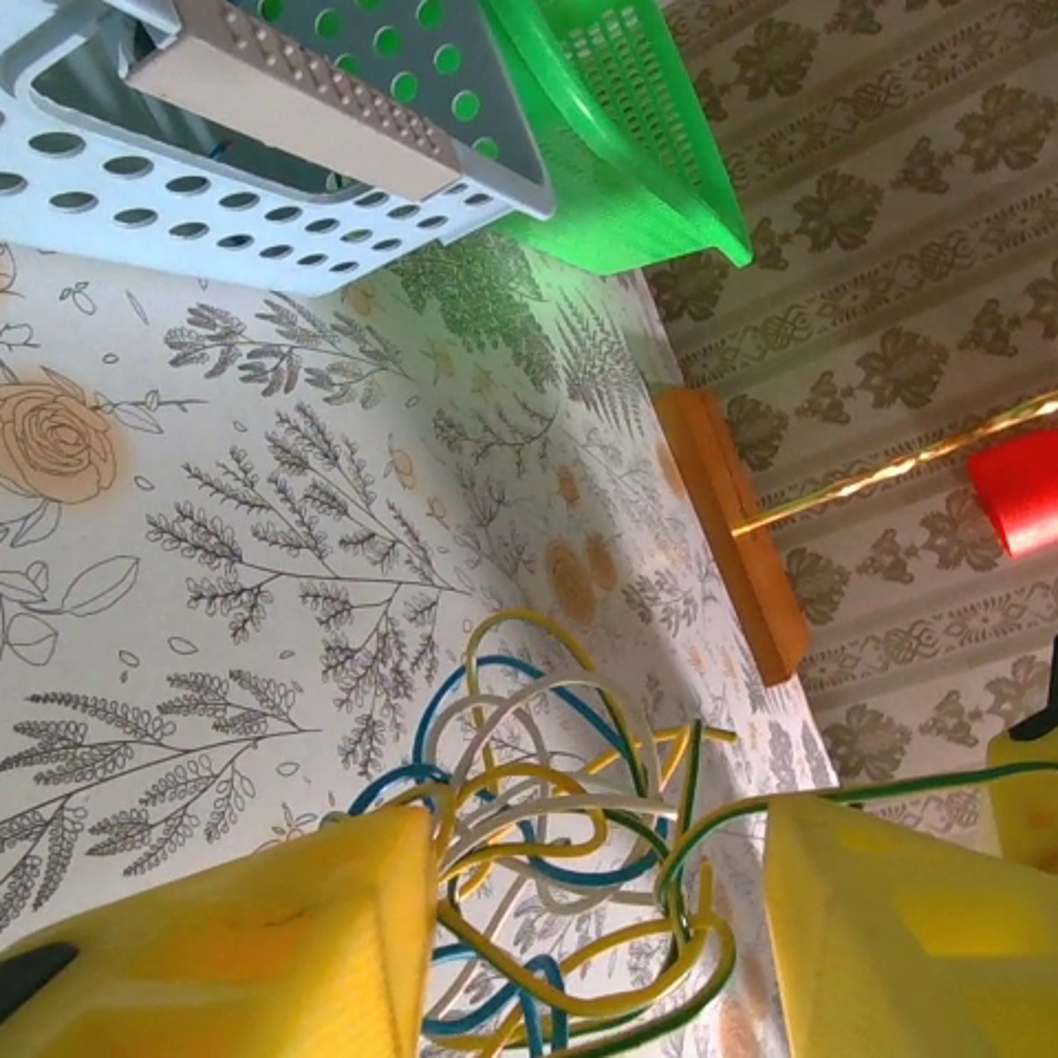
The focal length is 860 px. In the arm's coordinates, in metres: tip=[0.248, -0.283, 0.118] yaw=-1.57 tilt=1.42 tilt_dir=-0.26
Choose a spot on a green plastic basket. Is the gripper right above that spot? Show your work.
Green plastic basket: pixel (638, 166)
Going straight down, the gripper lands at: (21, 1017)
Error right in the image ≈ 0.030 m
Error up in the image ≈ 0.271 m
Image right, in the arm's axes = (cos(yaw), sin(yaw)) = (cos(-1.57), sin(-1.57)) = (0.001, -1.000)
Image up, in the arm's axes = (-sin(yaw), cos(yaw)) = (1.000, 0.001)
Move = error right * image right + error up * image up = 0.030 * (0.001, -1.000) + 0.271 * (1.000, 0.001) = (0.271, -0.030) m
Target = tip + move = (0.248, -0.283) + (0.271, -0.030) = (0.519, -0.313) m
Distance to move = sqrt(0.271^2 + (-0.030)^2) = 0.273 m
Lined up (within 0.02 m)? 0.273 >= 0.02, so no
